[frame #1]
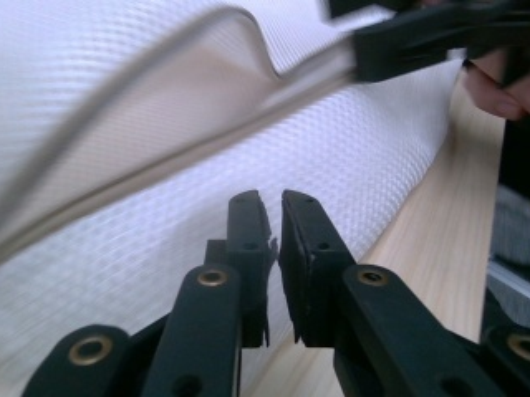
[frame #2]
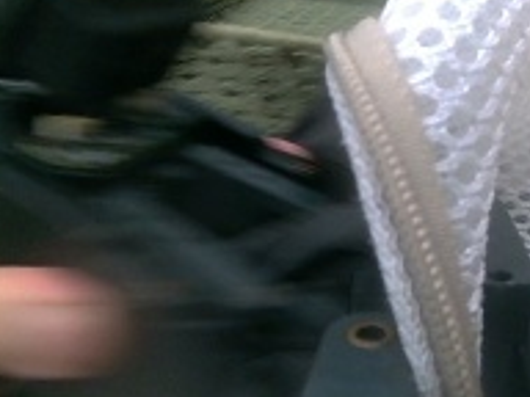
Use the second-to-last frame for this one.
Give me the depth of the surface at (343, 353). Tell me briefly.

The surface at (343, 353) sits about 7.1 cm away.

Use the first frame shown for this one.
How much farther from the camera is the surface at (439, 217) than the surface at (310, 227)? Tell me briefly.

Just about 12.0 cm.

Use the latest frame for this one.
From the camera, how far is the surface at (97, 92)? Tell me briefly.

14.8 cm, roughly.

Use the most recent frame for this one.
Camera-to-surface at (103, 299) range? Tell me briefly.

I'd say 14.3 cm.

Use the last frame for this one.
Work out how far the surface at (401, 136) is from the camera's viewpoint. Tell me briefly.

It's roughly 7.3 cm from the lens.

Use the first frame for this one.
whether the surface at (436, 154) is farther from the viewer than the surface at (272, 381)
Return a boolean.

True

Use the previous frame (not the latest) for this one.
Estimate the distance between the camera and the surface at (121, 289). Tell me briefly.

Around 9.8 cm.

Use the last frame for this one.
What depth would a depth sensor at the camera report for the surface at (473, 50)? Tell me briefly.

7.8 cm or so.

